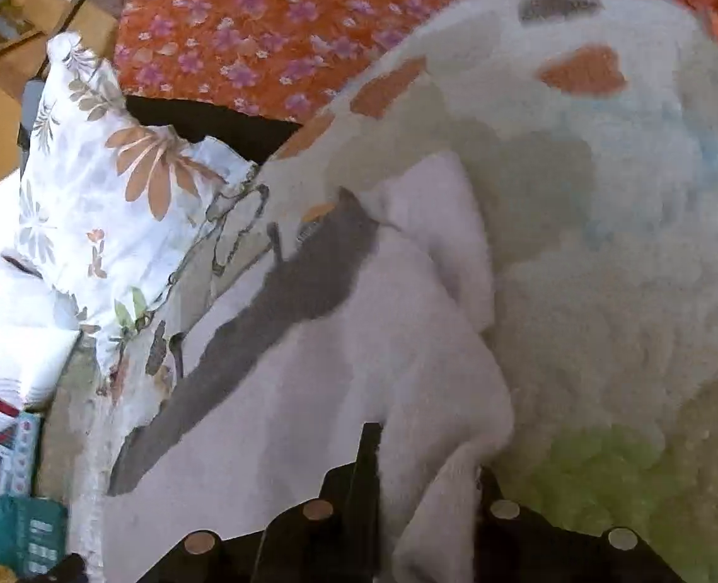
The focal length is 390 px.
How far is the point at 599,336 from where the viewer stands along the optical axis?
11.6 centimetres

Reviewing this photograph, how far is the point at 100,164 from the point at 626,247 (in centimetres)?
55.2

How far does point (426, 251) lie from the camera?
17.0cm

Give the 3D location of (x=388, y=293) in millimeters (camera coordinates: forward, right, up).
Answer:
(165, 13, -1)

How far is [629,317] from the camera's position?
0.363 ft

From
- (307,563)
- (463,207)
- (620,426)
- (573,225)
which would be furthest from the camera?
(463,207)

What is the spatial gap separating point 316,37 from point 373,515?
49.3 cm

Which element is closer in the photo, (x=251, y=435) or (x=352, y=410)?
(x=352, y=410)

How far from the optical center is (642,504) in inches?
3.04

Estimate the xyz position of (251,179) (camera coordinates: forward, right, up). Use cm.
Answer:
(44.6, -13.1, 13.7)

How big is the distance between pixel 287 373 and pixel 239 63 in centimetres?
42.4

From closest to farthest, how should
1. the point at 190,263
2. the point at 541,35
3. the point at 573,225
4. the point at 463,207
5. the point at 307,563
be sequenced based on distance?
the point at 307,563, the point at 573,225, the point at 463,207, the point at 541,35, the point at 190,263

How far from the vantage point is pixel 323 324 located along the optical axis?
19.2 cm

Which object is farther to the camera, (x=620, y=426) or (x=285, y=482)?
(x=285, y=482)

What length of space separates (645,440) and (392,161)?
0.728 ft

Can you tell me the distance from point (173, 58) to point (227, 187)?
0.664ft

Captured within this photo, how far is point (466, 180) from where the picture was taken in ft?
0.60

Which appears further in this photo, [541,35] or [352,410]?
[541,35]

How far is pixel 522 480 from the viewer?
108 mm

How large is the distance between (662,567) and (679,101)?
20.2cm

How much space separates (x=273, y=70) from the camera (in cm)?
43.4

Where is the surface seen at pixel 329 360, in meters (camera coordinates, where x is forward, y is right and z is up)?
(0.176, -0.014, -0.031)

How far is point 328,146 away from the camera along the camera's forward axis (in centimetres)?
33.6
